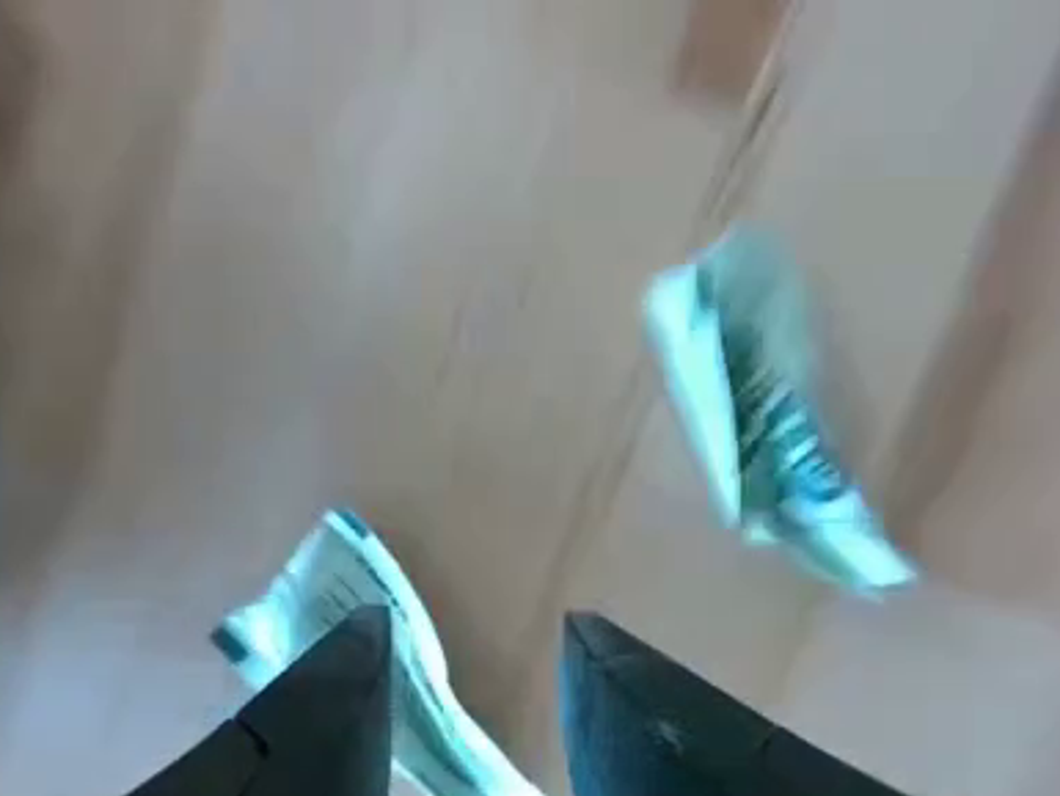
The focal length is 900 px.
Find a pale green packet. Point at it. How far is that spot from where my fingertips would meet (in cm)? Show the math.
Where the fingertips would meet: at (488, 660), depth ≈ 11.0 cm
Pale green packet: at (725, 304), depth ≈ 13.3 cm
Forward = object depth − fingertip depth = 13.3 − 11.0 = 2.3 cm
Right of the fingertips ≈ 3.8 cm
Down from the fingertips ≈ -4.9 cm
Straight-line distance = √(forward² + right² + down²) = √(2.3² + 3.8² + (-4.9)²) = 6.6 cm
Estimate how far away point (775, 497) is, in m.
0.13
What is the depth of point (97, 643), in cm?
14.0
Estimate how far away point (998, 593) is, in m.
0.14
